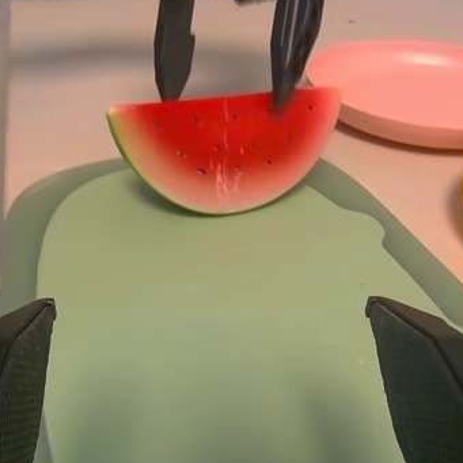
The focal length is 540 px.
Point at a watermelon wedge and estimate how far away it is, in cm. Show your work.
Position in the image: (219, 155)
Endpoints: (223, 97), (234, 212)
Span in pixels = sqrt((234 - 223)^2 + (212 - 97)^2) = 116 px
True span ≈ 5.6 cm
Depth = focal length * true span / span in pixels = 540 * 5.6 / 116 = 26.1 cm
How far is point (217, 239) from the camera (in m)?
0.262
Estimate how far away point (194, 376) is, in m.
0.197
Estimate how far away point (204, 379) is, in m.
0.196
